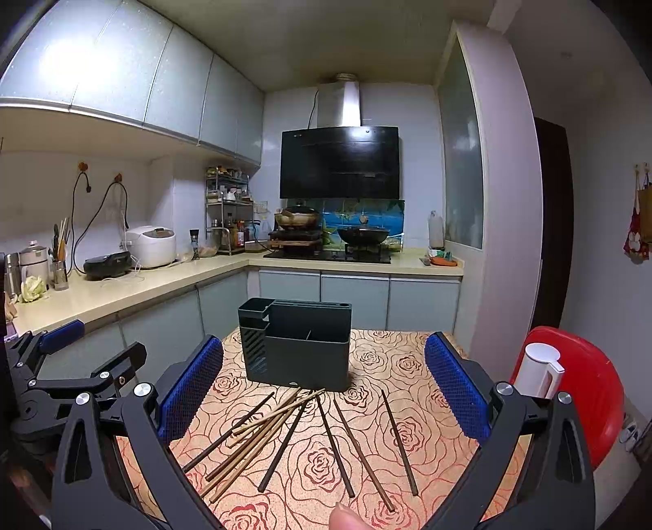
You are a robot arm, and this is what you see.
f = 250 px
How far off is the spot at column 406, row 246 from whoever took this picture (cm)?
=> ~173.6 centimeters
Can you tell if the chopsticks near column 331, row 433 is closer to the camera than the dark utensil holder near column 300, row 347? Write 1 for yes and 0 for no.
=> 1
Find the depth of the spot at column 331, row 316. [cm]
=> ~46.4 centimeters
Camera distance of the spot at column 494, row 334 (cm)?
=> ~90.0 centimeters
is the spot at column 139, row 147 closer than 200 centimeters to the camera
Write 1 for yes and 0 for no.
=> 1
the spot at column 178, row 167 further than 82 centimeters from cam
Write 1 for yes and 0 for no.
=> 1
